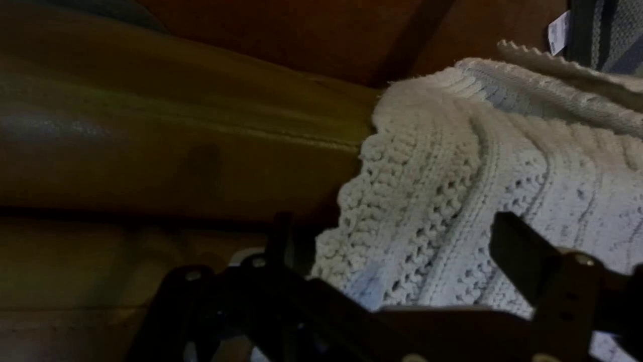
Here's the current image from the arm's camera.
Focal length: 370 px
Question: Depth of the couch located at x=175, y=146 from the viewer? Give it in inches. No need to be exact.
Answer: 6 in

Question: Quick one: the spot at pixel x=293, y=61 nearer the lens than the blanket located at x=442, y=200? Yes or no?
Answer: No

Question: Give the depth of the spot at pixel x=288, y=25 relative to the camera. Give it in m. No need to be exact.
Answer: 0.82 m

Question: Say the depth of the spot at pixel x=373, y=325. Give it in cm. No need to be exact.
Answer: 8 cm

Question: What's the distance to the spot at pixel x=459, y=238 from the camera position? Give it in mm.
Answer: 217 mm

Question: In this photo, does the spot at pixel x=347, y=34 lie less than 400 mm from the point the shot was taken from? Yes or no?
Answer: No

